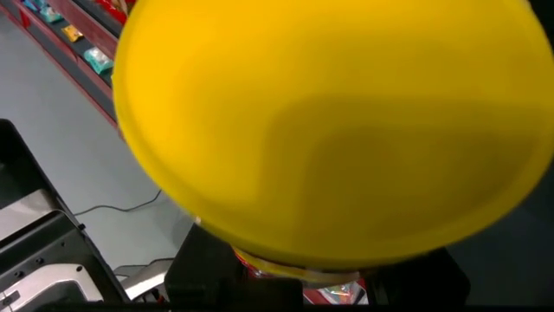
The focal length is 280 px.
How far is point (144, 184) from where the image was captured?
1336mm

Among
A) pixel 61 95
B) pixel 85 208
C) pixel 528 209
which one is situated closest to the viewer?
pixel 528 209

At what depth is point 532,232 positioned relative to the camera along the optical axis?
280 mm

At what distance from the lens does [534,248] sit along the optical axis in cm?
27.5

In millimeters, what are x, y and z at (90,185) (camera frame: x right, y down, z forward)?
(-866, 128, 1332)

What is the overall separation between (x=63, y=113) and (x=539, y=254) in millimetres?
1891

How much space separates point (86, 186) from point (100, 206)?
132 mm

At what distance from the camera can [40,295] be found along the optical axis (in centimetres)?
39.8

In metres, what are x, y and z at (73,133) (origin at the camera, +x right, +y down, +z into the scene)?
(-1.038, -0.121, 1.459)

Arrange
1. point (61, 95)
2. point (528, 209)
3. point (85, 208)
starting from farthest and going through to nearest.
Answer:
point (61, 95) → point (85, 208) → point (528, 209)

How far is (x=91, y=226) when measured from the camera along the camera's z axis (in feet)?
4.13

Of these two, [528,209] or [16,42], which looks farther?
[16,42]

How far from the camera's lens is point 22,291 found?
1.298 feet

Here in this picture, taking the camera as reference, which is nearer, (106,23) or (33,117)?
(106,23)

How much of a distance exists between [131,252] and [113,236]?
0.388 feet

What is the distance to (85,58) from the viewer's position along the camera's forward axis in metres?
1.03

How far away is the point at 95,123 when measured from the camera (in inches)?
58.55

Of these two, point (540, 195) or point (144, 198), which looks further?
point (144, 198)

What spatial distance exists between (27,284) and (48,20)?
1125 mm

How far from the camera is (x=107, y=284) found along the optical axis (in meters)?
0.42

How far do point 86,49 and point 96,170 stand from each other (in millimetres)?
581

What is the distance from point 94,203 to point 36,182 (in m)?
0.93

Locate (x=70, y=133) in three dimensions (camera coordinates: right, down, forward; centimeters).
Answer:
(-105.3, -12.6, 146.2)
